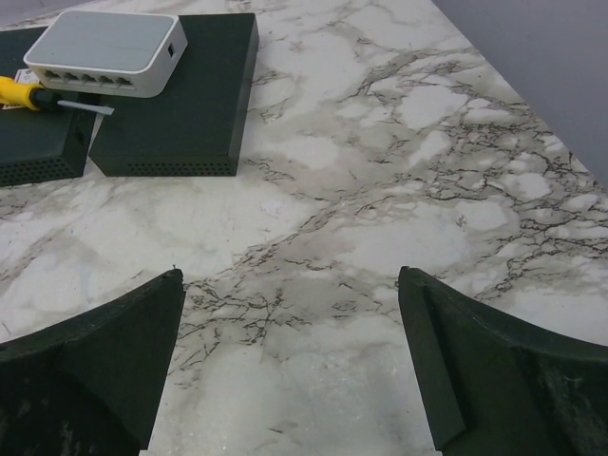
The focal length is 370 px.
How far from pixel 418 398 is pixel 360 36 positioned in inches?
11.99

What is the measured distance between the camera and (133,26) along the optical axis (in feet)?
0.94

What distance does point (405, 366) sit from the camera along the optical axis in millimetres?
202

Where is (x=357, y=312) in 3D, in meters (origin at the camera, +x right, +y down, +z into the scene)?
(0.030, 0.048, 0.218)

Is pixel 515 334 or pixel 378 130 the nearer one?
pixel 515 334

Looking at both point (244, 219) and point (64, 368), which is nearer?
point (64, 368)

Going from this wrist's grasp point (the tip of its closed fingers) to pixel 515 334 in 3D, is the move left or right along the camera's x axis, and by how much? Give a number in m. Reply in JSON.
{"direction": "right", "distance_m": 0.051}

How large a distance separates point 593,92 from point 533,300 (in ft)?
0.53

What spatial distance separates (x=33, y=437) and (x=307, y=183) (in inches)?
8.47

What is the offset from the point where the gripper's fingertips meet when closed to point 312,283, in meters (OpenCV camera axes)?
(0.009, 0.013, 0.079)

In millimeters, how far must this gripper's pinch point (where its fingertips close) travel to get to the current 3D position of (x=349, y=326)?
80

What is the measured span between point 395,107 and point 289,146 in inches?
3.60

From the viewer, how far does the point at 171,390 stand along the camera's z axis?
0.665 ft

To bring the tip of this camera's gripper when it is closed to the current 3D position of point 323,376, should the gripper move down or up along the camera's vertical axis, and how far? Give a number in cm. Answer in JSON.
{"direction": "down", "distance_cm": 6.0}

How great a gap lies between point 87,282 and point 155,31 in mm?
192

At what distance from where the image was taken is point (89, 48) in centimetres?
27.5

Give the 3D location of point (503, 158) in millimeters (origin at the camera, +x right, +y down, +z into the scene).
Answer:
(142, -52, 266)

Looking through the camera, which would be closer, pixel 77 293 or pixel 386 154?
pixel 77 293

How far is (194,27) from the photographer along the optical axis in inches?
12.58

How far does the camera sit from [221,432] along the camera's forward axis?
192mm

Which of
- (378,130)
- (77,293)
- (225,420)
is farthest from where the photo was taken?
(378,130)

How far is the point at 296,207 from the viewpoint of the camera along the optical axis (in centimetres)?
25.5

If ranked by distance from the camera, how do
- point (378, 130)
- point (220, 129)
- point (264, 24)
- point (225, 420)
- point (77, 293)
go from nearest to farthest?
point (225, 420)
point (77, 293)
point (220, 129)
point (378, 130)
point (264, 24)

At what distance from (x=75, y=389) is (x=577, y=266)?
259 mm

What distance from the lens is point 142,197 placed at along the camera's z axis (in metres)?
0.27

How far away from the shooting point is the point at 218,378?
20.5cm

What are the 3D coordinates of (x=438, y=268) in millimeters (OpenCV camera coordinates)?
(81, 23, 228)
